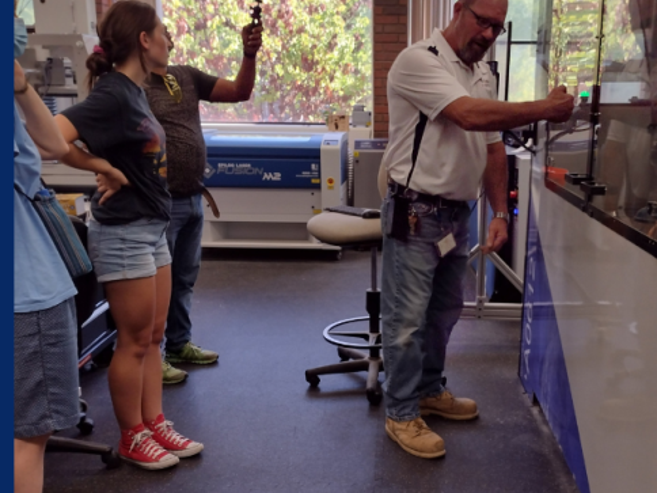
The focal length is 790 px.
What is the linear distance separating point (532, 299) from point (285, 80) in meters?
4.48

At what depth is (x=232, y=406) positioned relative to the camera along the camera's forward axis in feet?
9.87

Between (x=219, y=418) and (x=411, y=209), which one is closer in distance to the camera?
(x=411, y=209)

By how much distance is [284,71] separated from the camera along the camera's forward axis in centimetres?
687

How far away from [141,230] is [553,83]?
4.78 feet

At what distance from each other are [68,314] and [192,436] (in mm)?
1098

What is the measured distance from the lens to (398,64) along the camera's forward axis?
238 cm

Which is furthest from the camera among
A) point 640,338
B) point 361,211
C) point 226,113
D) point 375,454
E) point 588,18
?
point 226,113

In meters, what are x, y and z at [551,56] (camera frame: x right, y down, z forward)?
(0.78, -0.66, 2.72)

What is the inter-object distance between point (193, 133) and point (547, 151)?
1318mm

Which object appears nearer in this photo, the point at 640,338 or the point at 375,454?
the point at 640,338

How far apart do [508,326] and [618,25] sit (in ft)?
7.64

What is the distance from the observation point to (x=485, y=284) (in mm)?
4041

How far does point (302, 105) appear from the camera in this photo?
22.6 ft

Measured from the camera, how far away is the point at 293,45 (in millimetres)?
6858

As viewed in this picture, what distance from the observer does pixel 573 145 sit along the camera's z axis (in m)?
2.23

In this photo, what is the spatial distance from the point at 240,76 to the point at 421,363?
1317mm

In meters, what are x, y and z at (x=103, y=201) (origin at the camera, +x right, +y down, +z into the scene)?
(-0.62, -0.12, 2.26)

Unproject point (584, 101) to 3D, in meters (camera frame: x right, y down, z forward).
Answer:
(0.70, -0.40, 2.12)

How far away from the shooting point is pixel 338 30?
6.73m

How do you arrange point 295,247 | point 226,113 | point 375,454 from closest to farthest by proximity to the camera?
point 375,454 < point 295,247 < point 226,113

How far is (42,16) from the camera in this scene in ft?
11.8
